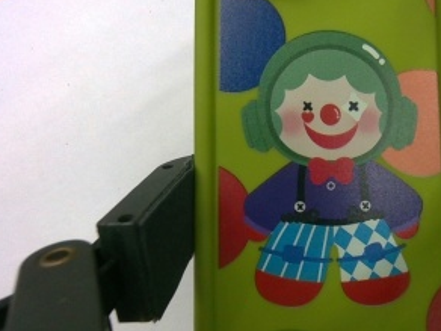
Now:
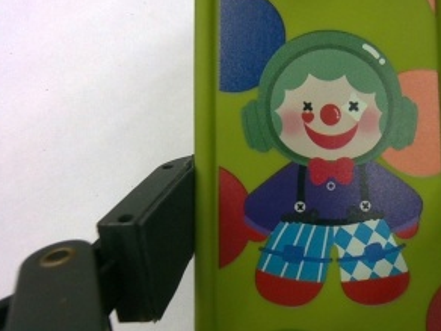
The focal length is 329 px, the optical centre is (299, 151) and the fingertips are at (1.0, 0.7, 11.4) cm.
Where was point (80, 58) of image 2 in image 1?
[98, 53]
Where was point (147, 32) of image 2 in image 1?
[164, 30]
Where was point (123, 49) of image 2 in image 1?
[140, 45]
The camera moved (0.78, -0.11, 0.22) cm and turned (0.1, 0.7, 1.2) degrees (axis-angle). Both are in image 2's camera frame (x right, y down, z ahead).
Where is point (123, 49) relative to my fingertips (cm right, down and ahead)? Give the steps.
Same point in image 1: (140, 45)
Lens distortion: small, but the shift is too small to rely on once the turn is undone
Estimated depth ≈ 24.6 cm
Right of the camera ≈ -13.3 cm
Down from the camera ≈ -7.7 cm
Offset = (right, down, depth) - fingertips = (-13.3, -7.7, 24.6) - (1.0, 0.7, 11.4) = (-14.3, -8.4, 13.2) cm
Between the fingers? no
